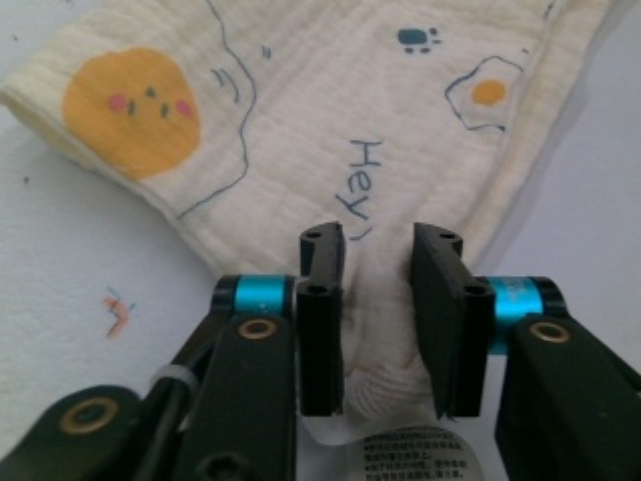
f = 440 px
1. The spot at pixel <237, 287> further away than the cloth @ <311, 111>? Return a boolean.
False
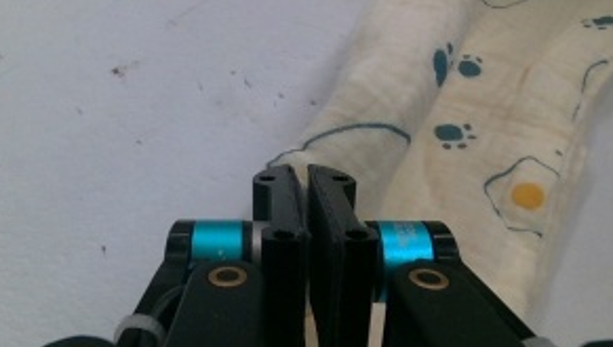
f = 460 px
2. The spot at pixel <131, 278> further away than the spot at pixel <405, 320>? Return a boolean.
True
